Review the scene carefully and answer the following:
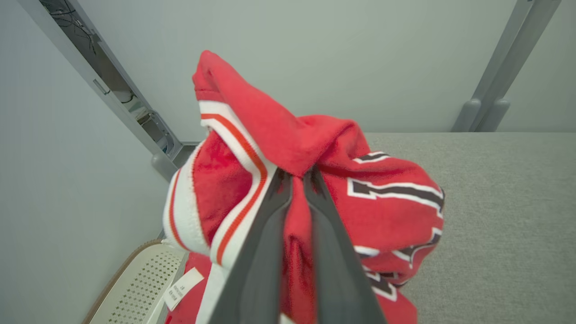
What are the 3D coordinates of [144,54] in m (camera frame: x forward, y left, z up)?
(0.599, 0.398, 0.281)

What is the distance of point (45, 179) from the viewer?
0.351 m

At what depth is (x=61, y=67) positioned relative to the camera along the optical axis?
0.353 meters

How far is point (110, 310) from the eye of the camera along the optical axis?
462 mm

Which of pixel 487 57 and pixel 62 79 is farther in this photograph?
pixel 487 57

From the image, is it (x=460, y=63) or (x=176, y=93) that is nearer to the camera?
(x=460, y=63)

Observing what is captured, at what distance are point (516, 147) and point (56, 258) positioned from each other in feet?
2.543

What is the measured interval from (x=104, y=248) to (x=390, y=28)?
761mm

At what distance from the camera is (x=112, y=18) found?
0.537 meters

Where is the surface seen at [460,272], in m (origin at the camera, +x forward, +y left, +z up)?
(0.207, -0.168, -0.114)

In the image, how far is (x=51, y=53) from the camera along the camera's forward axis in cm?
33.6

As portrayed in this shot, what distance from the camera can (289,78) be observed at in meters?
0.574

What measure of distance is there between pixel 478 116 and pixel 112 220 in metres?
0.907

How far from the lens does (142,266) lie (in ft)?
1.738

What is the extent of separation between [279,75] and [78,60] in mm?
407

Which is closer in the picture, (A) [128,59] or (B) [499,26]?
(B) [499,26]

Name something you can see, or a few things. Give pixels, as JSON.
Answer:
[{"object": "garment", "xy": [382, 211]}]

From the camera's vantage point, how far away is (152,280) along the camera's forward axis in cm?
53.8
